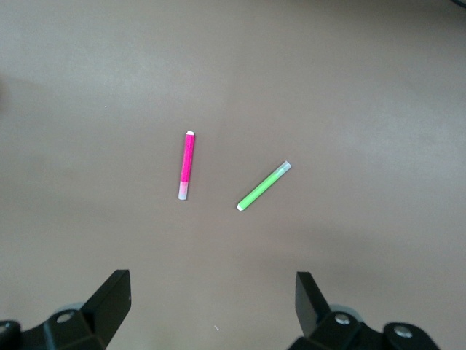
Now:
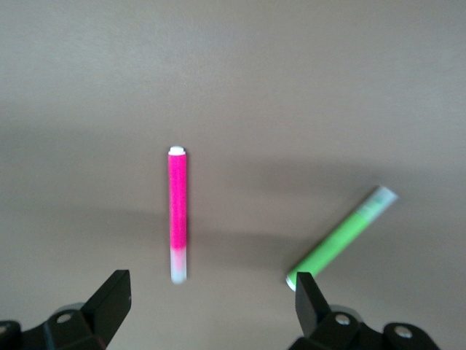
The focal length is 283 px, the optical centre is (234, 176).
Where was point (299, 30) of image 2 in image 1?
[251, 86]
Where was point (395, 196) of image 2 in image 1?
[290, 166]
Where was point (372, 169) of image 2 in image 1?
[281, 152]
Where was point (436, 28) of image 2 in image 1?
[310, 93]
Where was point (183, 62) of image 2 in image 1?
[198, 93]
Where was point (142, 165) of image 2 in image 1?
[172, 138]
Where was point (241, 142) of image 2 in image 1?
[220, 133]
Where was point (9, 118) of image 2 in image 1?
[112, 109]
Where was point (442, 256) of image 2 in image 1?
[314, 201]
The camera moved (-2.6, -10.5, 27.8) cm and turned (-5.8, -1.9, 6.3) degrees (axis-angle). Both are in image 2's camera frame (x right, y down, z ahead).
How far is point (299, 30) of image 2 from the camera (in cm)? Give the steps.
In image 1: (251, 86)
Lens distortion: small
Without the rotation = (251, 86) rotated by (5.8, 1.9, -6.3) degrees = (249, 51)
Shift in x = 249 - 299 = -50 px
Pixels from centre = 249 - 234 = 15 px
Depth = (focal length · move right - pixels from centre · move ahead) / shift = (283 · (-2.6) - 15 · 27.8) / (-50) = (-735.8 - 417) / (-50) = -1152.8 / (-50) = 23.1 cm
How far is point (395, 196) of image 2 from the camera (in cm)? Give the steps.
In image 1: (290, 166)
Lens distortion: small
Without the rotation = (290, 166) rotated by (5.8, 1.9, -6.3) degrees = (297, 130)
Shift in x = 297 - 395 = -98 px
Pixels from centre = 297 - 234 = 63 px
Depth = (focal length · move right - pixels from centre · move ahead) / shift = (283 · (-2.6) - 63 · 27.8) / (-98) = (-735.8 - 1751.4) / (-98) = -2487.2 / (-98) = 25.4 cm
